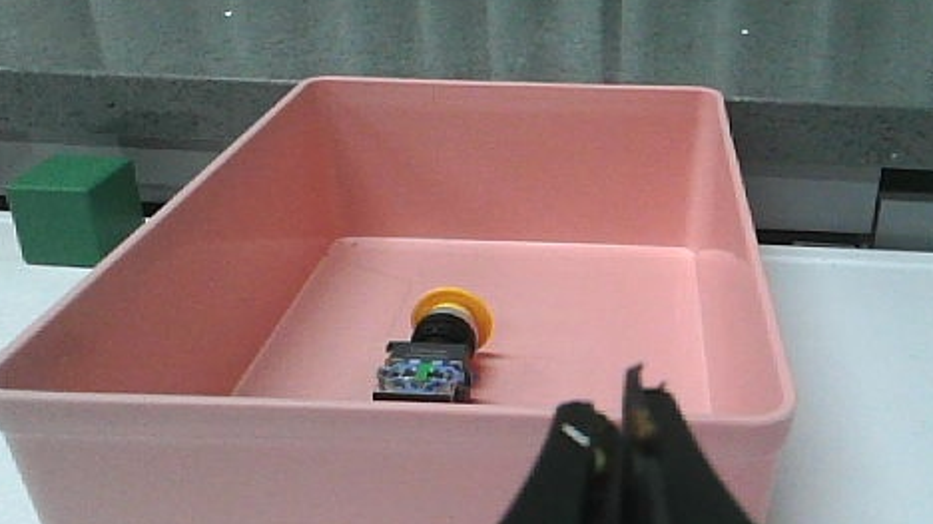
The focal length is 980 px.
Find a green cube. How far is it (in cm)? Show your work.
Location: (76, 204)
Edges: (73, 156), (73, 263)
Apparent span = 263 - 156 = 107 px
Actual span ≈ 6.4 cm
Depth = focal length * actual span / apparent span = 980 * 6.4 / 107 = 58.6 cm
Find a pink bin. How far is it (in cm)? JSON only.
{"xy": [222, 483], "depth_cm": 29.2}
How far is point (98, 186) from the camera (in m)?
0.554
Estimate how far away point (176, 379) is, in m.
0.399
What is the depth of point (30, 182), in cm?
55.3
